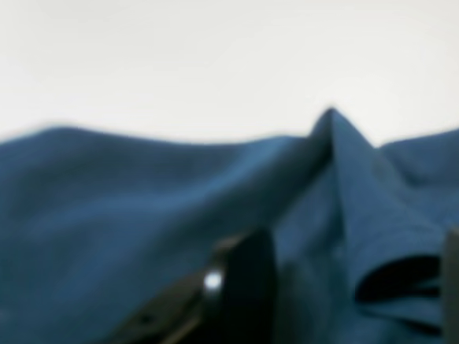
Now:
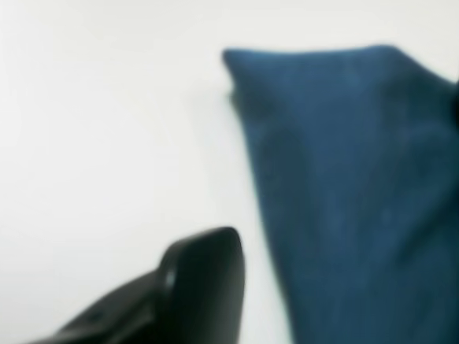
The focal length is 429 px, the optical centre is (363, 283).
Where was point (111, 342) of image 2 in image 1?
on the gripper
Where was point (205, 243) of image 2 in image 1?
on the gripper
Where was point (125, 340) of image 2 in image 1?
on the gripper
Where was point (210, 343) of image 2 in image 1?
on the gripper
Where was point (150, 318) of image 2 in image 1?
on the gripper
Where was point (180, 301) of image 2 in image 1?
on the gripper
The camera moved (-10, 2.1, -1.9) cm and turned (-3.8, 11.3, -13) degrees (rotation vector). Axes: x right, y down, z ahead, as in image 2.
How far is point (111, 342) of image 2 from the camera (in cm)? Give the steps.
Same point in image 1: it moves with the camera, so can't triangulate
Estimated depth ≈ 6.7 cm
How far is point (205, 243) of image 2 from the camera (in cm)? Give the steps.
Same point in image 1: it moves with the camera, so can't triangulate
Estimated depth ≈ 8.4 cm
